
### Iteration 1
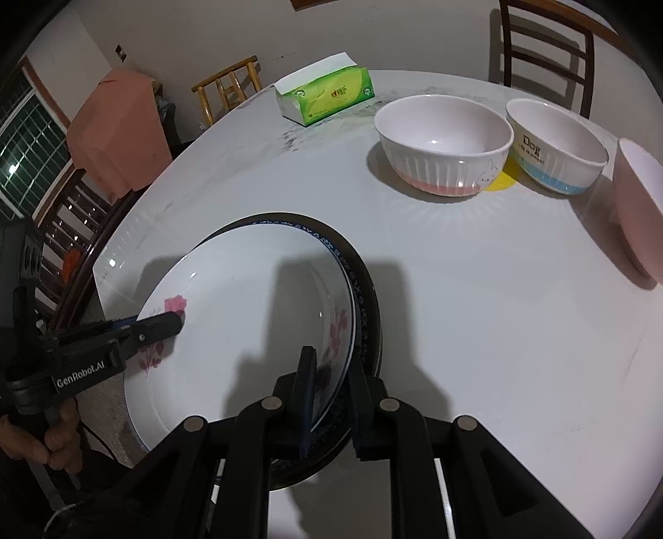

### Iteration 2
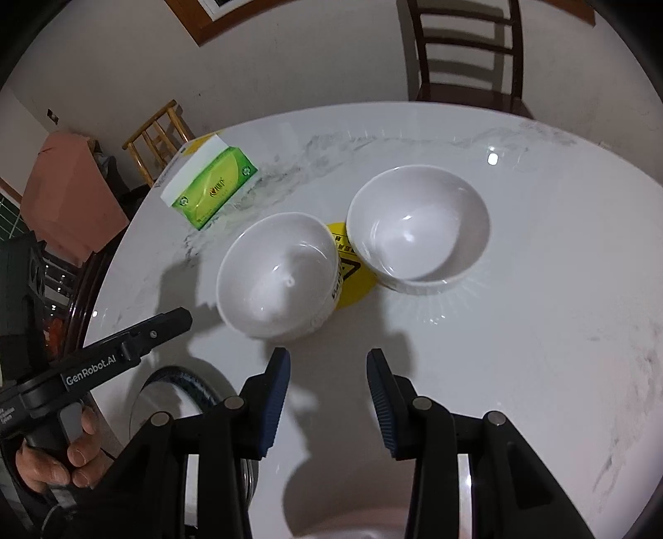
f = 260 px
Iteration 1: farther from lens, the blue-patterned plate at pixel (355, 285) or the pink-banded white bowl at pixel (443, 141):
The pink-banded white bowl.
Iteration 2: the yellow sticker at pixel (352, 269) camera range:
247 mm.
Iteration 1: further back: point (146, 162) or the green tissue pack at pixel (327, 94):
Point (146, 162).
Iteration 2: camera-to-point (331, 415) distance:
200 mm.
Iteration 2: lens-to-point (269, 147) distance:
389 mm.
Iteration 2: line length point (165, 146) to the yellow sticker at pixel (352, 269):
1435 mm.
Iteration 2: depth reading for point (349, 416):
195 mm.
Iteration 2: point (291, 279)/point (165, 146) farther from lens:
Point (165, 146).
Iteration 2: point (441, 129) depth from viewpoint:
284 mm.
